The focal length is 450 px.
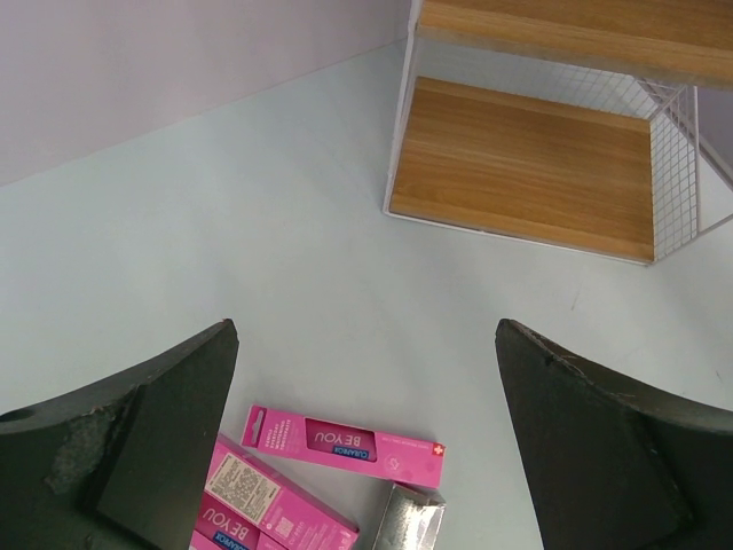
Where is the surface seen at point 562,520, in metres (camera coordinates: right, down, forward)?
(0.044, 0.055, 0.101)

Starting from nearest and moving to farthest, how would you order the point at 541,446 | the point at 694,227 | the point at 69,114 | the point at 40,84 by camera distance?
the point at 541,446 → the point at 40,84 → the point at 69,114 → the point at 694,227

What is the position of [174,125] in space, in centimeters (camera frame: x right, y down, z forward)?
(-22.7, -17.7, 51.5)

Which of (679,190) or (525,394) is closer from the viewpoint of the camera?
(525,394)

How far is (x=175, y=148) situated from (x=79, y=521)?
50.2cm

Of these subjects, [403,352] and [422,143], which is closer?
[403,352]

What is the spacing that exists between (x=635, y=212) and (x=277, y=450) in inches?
17.55

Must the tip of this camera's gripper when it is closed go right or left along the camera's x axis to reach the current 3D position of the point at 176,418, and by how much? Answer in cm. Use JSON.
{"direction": "left", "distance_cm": 4.4}

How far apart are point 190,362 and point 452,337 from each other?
0.36 m

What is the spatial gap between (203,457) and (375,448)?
28.7 cm

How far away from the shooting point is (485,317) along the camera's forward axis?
17.99 inches

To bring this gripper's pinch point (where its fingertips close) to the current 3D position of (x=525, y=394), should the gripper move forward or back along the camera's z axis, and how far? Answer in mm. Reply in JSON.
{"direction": "back", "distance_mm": 26}

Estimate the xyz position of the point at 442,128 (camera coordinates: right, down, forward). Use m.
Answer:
(0.084, -0.173, 0.517)

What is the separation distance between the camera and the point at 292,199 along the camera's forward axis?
0.49 metres

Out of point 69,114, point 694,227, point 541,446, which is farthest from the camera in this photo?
point 694,227

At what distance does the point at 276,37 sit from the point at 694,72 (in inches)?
15.58

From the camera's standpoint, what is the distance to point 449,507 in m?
0.40

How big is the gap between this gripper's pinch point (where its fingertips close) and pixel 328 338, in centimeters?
29.9

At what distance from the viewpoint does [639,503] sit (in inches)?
2.82

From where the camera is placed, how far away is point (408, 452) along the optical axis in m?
0.38

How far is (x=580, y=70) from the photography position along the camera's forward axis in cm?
56.2

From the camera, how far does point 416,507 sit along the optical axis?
14.11 inches

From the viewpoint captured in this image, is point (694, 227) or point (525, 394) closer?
point (525, 394)

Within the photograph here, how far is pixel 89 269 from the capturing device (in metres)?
0.45

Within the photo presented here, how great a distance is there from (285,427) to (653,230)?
1.427 feet

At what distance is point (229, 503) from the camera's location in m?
0.36

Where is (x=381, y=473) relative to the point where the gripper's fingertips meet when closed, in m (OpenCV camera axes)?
(0.012, 0.147, 0.227)
